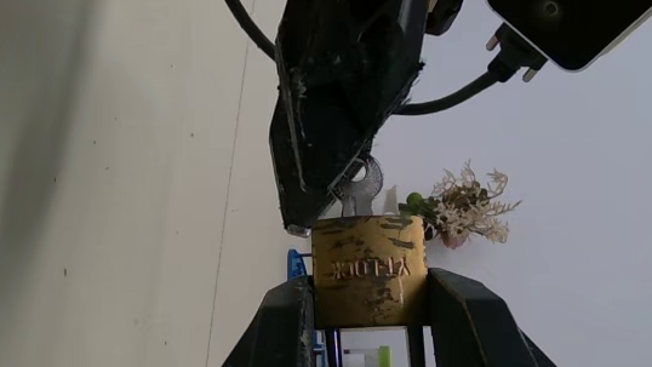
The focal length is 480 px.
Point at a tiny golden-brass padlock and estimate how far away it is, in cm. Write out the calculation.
Position in the image: (370, 269)
Edges: (313, 273), (426, 269)
Size in the image = sqrt((426 - 313)^2 + (273 - 269)^2) = 113 px
Actual size: about 2.3 cm
Distance from the camera = focal length * actual size / size in the image = 480 * 2.3 / 113 = 9.8 cm
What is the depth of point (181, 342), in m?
0.314
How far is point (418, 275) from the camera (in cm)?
9.9
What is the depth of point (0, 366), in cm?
16.9
